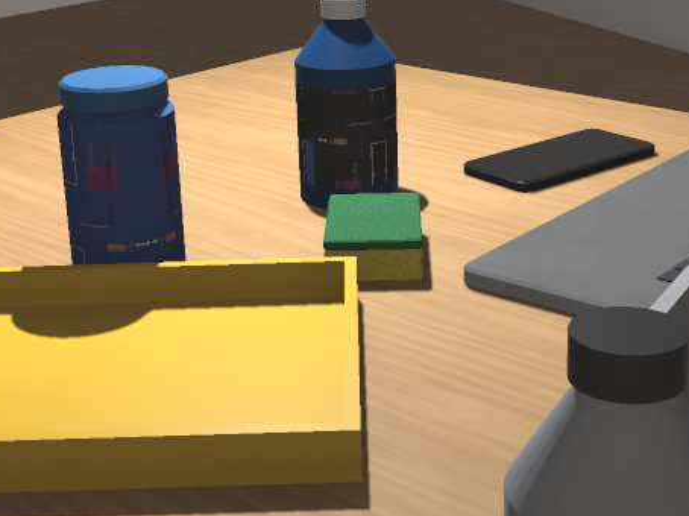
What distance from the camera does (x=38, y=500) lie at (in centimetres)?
54.7

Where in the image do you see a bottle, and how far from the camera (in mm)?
(346, 105), 854 mm

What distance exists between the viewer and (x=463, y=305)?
0.722m

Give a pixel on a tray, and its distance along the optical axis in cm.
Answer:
(59, 378), 64.7 cm

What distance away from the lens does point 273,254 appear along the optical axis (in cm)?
80.6

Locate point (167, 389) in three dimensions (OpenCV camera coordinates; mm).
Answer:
(-84, 63, 632)

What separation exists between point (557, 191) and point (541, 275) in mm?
186

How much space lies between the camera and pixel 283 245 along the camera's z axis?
821 millimetres

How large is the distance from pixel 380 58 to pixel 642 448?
0.565 meters

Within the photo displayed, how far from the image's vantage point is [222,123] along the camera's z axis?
3.613 ft

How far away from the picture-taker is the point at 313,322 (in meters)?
0.700

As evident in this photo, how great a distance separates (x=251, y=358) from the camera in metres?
0.660

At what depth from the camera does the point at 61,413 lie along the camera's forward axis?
0.612 m

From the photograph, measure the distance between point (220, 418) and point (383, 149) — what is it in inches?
12.55

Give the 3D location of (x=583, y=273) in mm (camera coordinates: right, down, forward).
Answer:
(132, 9, 727)

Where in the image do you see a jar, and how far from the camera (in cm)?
(120, 166), 72.7 cm
